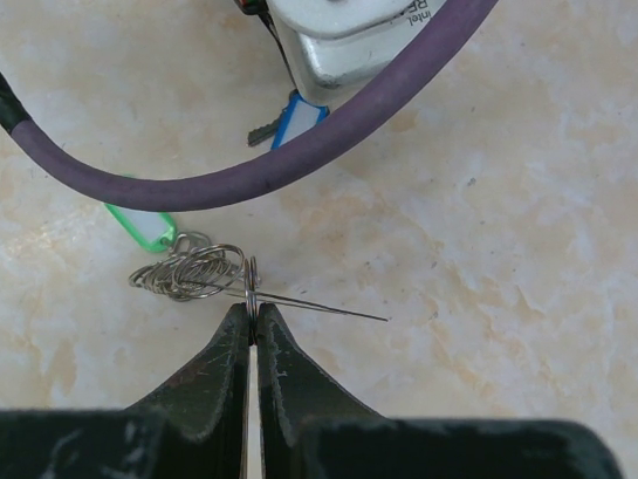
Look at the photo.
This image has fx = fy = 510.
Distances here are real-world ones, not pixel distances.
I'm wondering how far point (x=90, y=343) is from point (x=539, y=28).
0.331 metres.
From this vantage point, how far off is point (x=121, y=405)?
0.267 metres.
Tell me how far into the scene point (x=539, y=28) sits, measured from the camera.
0.333 metres.
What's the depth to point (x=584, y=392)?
0.336 metres.
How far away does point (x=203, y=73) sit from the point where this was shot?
0.282 metres.
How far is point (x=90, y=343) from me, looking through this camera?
0.264 metres.
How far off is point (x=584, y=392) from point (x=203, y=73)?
0.306 metres.
